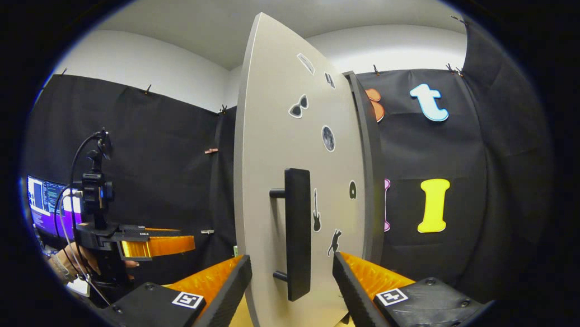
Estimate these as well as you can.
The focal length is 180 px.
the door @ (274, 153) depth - 18.1 centimetres.
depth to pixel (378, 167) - 48.4 centimetres.
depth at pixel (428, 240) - 64.4 centimetres.
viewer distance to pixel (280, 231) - 16.8 centimetres.
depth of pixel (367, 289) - 7.4 centimetres.
